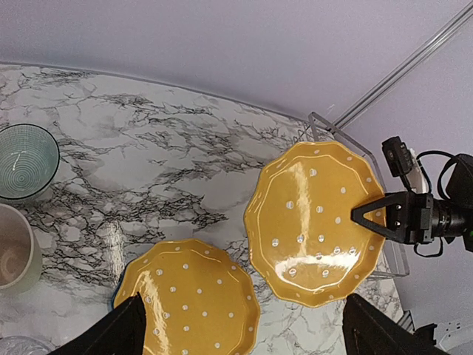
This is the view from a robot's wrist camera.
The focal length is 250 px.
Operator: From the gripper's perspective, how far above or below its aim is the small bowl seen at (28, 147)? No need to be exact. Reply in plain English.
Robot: That's 23 millimeters up, gripper frame.
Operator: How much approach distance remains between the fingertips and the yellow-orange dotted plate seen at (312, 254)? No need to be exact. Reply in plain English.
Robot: That'd be 152 millimeters.
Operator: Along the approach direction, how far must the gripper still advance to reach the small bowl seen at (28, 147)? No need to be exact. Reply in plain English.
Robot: 196 millimeters forward.
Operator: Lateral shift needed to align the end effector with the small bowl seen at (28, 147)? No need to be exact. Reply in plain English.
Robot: 303 millimeters to the left, roughly.
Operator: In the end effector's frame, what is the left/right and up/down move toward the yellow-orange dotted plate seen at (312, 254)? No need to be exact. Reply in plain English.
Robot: Move 82 millimeters to the right and 104 millimeters down.
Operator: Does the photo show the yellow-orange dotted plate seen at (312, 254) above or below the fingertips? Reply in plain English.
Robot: In the photo, the yellow-orange dotted plate seen at (312, 254) is above the fingertips.
